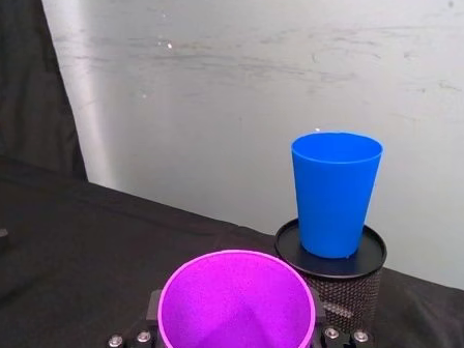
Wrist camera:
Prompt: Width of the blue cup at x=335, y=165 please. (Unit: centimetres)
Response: 5.0 centimetres

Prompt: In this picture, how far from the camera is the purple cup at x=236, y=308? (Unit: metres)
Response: 0.166 metres

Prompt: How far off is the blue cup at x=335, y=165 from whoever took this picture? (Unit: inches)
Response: 10.4 inches

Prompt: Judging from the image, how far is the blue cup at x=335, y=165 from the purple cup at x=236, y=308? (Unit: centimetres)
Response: 13.7 centimetres

